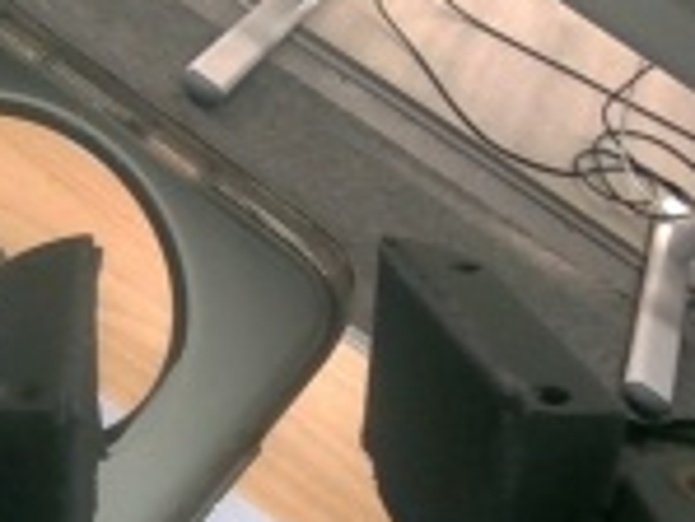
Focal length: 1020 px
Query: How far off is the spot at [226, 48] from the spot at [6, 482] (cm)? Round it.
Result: approximately 144 cm
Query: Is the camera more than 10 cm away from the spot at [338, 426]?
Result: yes
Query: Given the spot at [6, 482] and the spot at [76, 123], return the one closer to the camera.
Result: the spot at [6, 482]
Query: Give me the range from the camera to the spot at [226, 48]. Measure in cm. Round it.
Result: approximately 147 cm
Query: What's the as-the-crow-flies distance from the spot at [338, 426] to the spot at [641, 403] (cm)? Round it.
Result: approximately 117 cm
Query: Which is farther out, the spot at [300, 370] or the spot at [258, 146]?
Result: the spot at [258, 146]
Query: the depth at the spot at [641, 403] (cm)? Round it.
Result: approximately 145 cm
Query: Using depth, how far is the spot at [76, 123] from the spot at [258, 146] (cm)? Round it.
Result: approximately 130 cm
